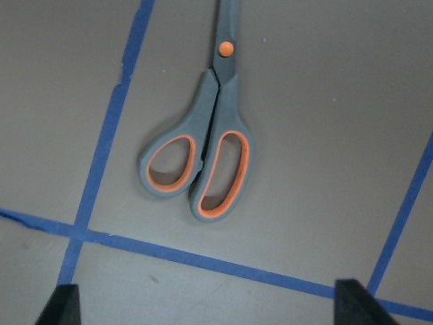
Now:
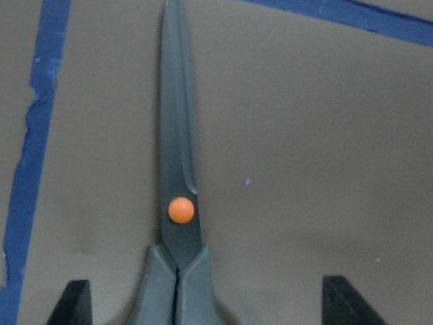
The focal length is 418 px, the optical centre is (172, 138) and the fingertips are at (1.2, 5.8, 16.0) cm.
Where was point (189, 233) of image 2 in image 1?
[229, 63]
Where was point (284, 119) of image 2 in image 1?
[291, 6]
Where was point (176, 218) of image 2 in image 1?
[223, 53]
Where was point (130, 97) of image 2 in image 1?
out of view
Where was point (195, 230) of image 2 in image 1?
[232, 61]
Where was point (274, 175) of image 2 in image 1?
[280, 38]
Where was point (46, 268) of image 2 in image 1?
[144, 76]
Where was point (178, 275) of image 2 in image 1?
[219, 88]
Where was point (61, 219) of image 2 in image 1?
[156, 48]
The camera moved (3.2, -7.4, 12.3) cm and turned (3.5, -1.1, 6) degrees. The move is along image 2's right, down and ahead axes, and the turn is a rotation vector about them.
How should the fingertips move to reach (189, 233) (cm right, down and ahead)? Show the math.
Match in image 1: (229, 63)
Lens distortion: small
Without the rotation = (229, 63) rotated by (-3.5, 1.1, -6) degrees = (230, 83)
Disparity in y = 83 - 233 = -150 px
Pixels from centre = 83 - 138 = -55 px
Depth = (focal length · move down - pixels from centre · move ahead) / disparity = (418 · (-7.4) - (-55) · 12.3) / (-150) = (-3093.2 - (-676.5)) / (-150) = -2416.7 / (-150) = 16.1 cm
Right of the camera = (x - centre x) · depth / focal length = (189 - 172) · 16.1 / 418 = 0.7 cm
Down from the camera = (y - centre y) · depth / focal length = (233 - 138) · 16.1 / 418 = 3.7 cm
From the fingertips = (right, down, depth) - fingertips = (0.7, 3.7, 16.1) - (1.2, 5.8, 16.0) = (-0.5, -2.1, 0.1) cm
If I closed now, would that point be between the fingertips? no
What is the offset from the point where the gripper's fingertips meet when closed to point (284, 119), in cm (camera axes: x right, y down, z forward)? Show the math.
Match in image 1: (291, 6)
Lens distortion: small
Without the rotation = (291, 6) rotated by (-3.5, 1.1, -6) degrees = (284, 21)
Disparity in y = 21 - 119 = -98 px
Pixels from centre = 21 - 138 = -117 px
Depth = (focal length · move down - pixels from centre · move ahead) / disparity = (418 · (-7.4) - (-117) · 12.3) / (-98) = (-3093.2 - (-1439.1)) / (-98) = -1654.1 / (-98) = 16.9 cm
Right of the camera = (x - centre x) · depth / focal length = (284 - 172) · 16.9 / 418 = 4.5 cm
Down from the camera = (y - centre y) · depth / focal length = (119 - 138) · 16.9 / 418 = -0.8 cm
From the fingertips = (right, down, depth) - fingertips = (4.5, -0.8, 16.9) - (1.2, 5.8, 16.0) = (3.3, -6.6, 0.9) cm
If I closed now, would that point be between the fingertips? no
